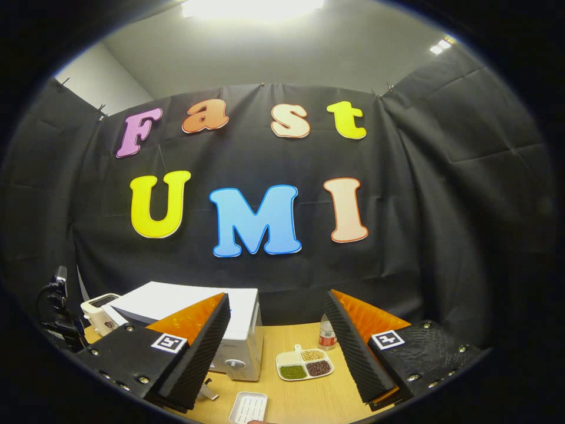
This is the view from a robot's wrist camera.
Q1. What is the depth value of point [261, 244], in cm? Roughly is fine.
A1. 70 centimeters

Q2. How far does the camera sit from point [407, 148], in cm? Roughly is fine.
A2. 72 centimeters

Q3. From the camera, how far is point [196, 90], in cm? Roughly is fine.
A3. 72 centimeters

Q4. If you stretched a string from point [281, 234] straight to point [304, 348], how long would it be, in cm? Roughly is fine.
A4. 49 centimeters

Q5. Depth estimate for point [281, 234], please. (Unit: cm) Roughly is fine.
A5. 71 centimeters

